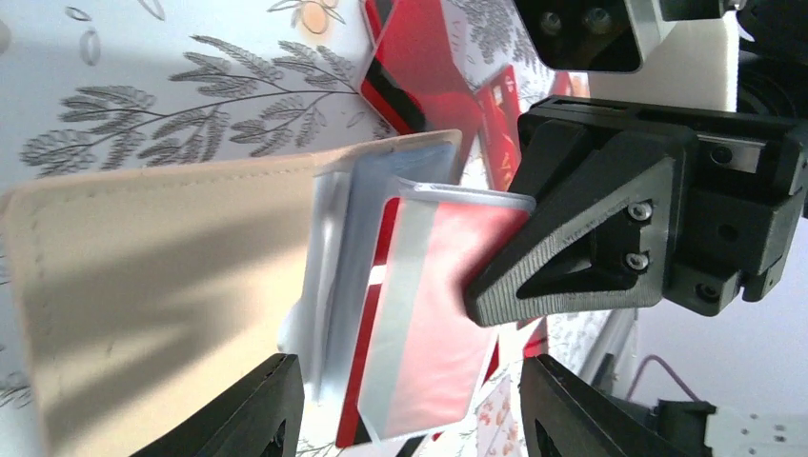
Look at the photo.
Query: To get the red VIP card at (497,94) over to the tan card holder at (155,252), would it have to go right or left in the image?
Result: left
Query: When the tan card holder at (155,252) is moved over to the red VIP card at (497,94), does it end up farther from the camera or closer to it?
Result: farther
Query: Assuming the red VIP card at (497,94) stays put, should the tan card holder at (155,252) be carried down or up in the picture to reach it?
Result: up
